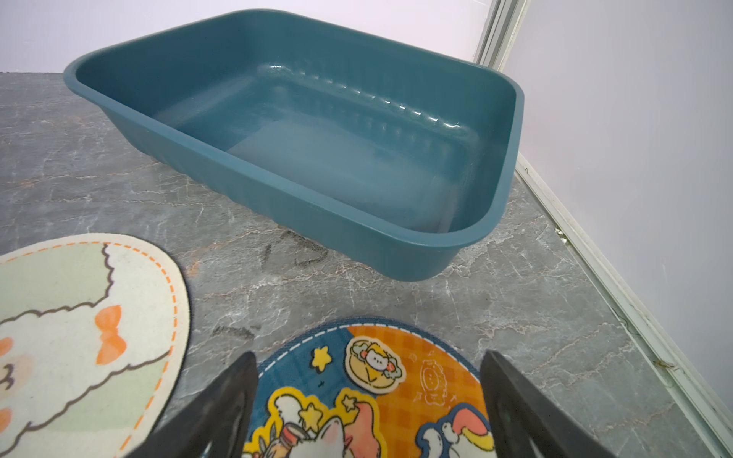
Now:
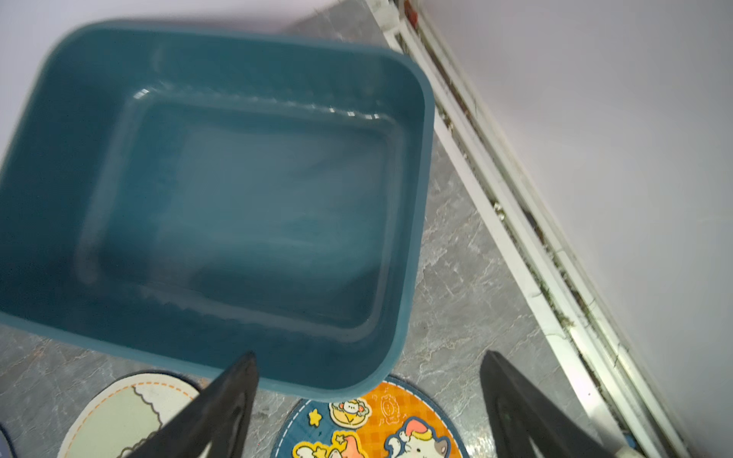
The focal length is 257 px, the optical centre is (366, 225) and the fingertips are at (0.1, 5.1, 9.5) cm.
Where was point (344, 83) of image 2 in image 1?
[440, 93]
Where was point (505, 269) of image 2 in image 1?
[579, 271]
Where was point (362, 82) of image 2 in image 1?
[457, 95]
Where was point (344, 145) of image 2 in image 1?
[418, 141]
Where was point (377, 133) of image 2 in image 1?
[450, 139]
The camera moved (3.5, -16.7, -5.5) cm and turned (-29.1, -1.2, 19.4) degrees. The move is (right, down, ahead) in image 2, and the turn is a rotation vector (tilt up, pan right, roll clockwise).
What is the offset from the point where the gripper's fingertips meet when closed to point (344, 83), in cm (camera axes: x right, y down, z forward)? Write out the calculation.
In image 1: (440, 93)
Lens distortion: small
With the camera's turn undone = (440, 93) rotated by (29.1, 1.2, -19.4) degrees = (384, -198)
Shift in y = -198 - 83 = -281 px
Pixels from centre = -198 - 225 = -423 px
Depth = (focal length * move down - pixels from centre * move ahead) / shift = (257 * (-16.7) - (-423) * (-5.5)) / (-281) = (-4291.9 - 2326.5) / (-281) = -6618.4 / (-281) = 23.6 cm
Right of the camera ~ -2.0 cm
Down from the camera ~ -12.1 cm
Offset = (right, down, depth) - fingertips = (-2.0, -12.1, 23.6) - (0.1, 5.1, 9.5) = (-2.1, -17.2, 14.1) cm
Would closing now pinch that exact spot? no
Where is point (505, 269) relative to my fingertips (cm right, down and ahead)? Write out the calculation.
In image 1: (579, 271)
Lens distortion: small
With the camera's turn undone = (579, 271) rotated by (29.1, 1.2, -19.4) degrees = (594, 51)
Shift in y = 51 - 269 = -218 px
Pixels from centre = 51 - 225 = -174 px
Depth = (focal length * move down - pixels from centre * move ahead) / shift = (257 * (-16.7) - (-174) * (-5.5)) / (-218) = (-4291.9 - 957) / (-218) = -5248.9 / (-218) = 24.1 cm
Right of the camera ~ 13.1 cm
Down from the camera ~ 3.9 cm
Offset = (right, down, depth) - fingertips = (13.1, 3.9, 24.1) - (0.1, 5.1, 9.5) = (13.0, -1.2, 14.6) cm
Would closing now pinch that exact spot? no
